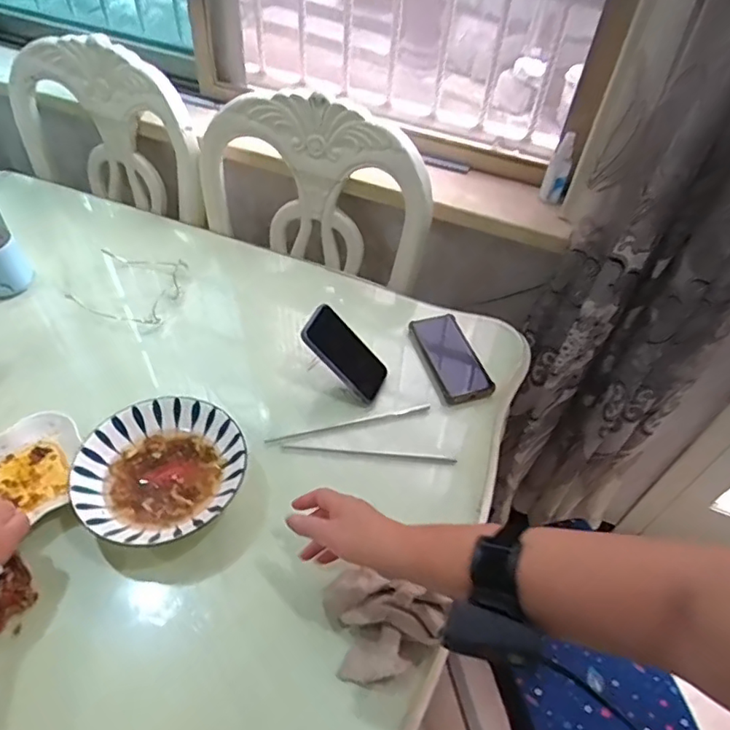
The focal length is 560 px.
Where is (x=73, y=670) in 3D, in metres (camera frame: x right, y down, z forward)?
(-0.288, 0.302, 0.552)

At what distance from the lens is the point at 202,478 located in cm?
67.4

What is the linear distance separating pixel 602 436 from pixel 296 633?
674 millimetres

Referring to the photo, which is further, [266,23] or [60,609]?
[266,23]

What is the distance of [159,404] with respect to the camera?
0.711 metres

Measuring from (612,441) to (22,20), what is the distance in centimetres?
154.1

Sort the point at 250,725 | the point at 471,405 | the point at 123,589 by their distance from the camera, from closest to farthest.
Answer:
1. the point at 250,725
2. the point at 123,589
3. the point at 471,405

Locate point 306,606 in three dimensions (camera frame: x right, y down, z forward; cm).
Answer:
(-6.4, 26.2, 60.6)

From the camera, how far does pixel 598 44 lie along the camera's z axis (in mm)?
778

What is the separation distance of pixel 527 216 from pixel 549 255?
0.098m

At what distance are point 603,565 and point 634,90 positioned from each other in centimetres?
57.1

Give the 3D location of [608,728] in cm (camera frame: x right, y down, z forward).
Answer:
(35.2, 52.5, 80.7)

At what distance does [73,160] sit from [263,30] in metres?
0.499

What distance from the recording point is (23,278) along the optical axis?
886 millimetres

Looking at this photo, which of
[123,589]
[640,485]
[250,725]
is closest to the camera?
[250,725]

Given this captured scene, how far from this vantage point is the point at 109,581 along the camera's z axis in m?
0.611

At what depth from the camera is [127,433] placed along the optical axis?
690mm

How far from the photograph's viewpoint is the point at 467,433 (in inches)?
29.85

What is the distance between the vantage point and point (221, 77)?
1086 mm

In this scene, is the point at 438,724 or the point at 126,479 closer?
the point at 126,479

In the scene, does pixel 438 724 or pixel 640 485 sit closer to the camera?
pixel 438 724

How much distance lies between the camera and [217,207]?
1034 mm

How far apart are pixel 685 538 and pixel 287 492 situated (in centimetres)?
108.4
